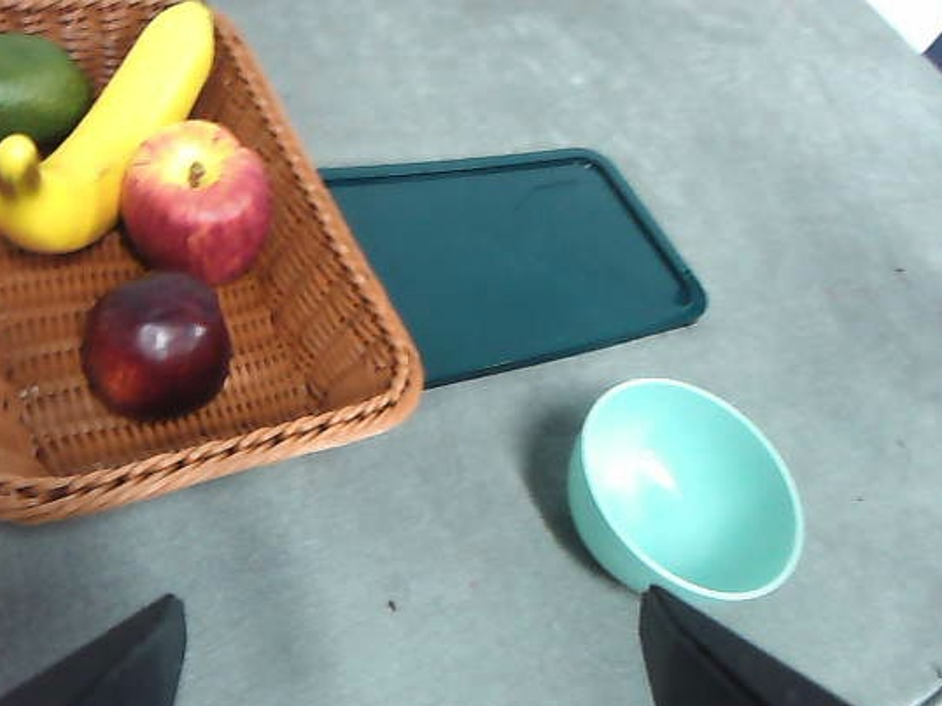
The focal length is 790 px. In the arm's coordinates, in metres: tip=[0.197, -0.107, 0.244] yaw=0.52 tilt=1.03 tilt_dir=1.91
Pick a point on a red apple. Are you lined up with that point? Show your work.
Red apple: at (196, 197)
Spot straight below the gripper: below the image
Gap right in the image ~ -0.064 m
Gap up in the image ~ 0.247 m
Image right, in the arm's axes = (cos(yaw), sin(yaw)) = (cos(0.52), sin(0.52)) = (0.868, 0.497)
Image up, in the arm's axes = (-sin(yaw), cos(yaw)) = (-0.497, 0.868)
Move = gap right * image right + gap up * image up = -0.064 * (0.868, 0.497) + 0.247 * (-0.497, 0.868) = (-0.178, 0.183) m
Goal = tip + move = (0.197, -0.107) + (-0.178, 0.183) = (0.019, 0.076) m
Distance to move = sqrt((-0.178)**2 + 0.183**2) = 0.255 m
Lined up (within 0.02 m)? 0.255 >= 0.02, so no
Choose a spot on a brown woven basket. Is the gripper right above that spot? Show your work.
Brown woven basket: at (352, 375)
Spot straight below the gripper: below the image
Gap right in the image ~ 0.018 m
Gap up in the image ~ 0.195 m
Image right, in the arm's axes = (cos(yaw), sin(yaw)) = (cos(0.52), sin(0.52)) = (0.868, 0.497)
Image up, in the arm's axes = (-sin(yaw), cos(yaw)) = (-0.497, 0.868)
Move = gap right * image right + gap up * image up = 0.018 * (0.868, 0.497) + 0.195 * (-0.497, 0.868) = (-0.081, 0.178) m
Goal = tip + move = (0.197, -0.107) + (-0.081, 0.178) = (0.116, 0.071) m
Distance to move = sqrt((-0.081)**2 + 0.178**2) = 0.196 m
Lined up (within 0.02 m)? 0.196 >= 0.02, so no
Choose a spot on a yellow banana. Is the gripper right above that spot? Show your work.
Yellow banana: at (107, 132)
Spot straight below the gripper: below the image
Gap right in the image ~ -0.112 m
Gap up in the image ~ 0.293 m
Image right, in the arm's axes = (cos(yaw), sin(yaw)) = (cos(0.52), sin(0.52)) = (0.868, 0.497)
Image up, in the arm's axes = (-sin(yaw), cos(yaw)) = (-0.497, 0.868)
Move = gap right * image right + gap up * image up = -0.112 * (0.868, 0.497) + 0.293 * (-0.497, 0.868) = (-0.243, 0.199) m
Goal = tip + move = (0.197, -0.107) + (-0.243, 0.199) = (-0.046, 0.092) m
Distance to move = sqrt((-0.243)**2 + 0.199**2) = 0.314 m
Lined up (within 0.02 m)? 0.314 >= 0.02, so no
